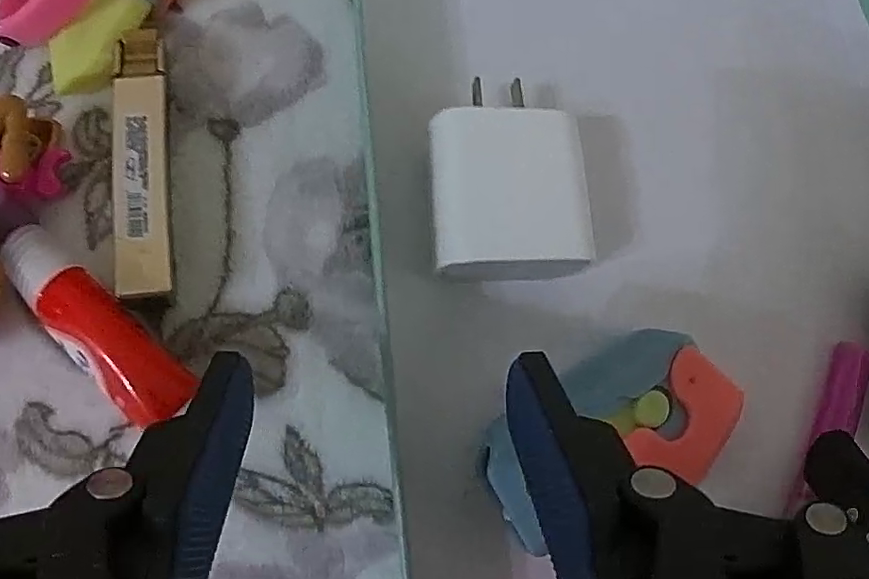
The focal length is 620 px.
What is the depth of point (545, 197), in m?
0.152
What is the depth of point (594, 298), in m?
0.172
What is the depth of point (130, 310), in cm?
16.3
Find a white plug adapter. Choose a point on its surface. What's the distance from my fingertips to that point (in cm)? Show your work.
Where the fingertips would meet: pixel (374, 371), depth ~ 13.1 cm
White plug adapter: pixel (508, 170), depth ~ 15.3 cm
Ahead = object depth - fingertip depth = 15.3 - 13.1 = 2.2 cm
Right of the fingertips ~ 3.4 cm
Down from the fingertips ~ -4.5 cm
Distance = sqrt(ahead**2 + right**2 + down**2) = sqrt(2.2**2 + 3.4**2 + (-4.5)**2) = 6.1 cm
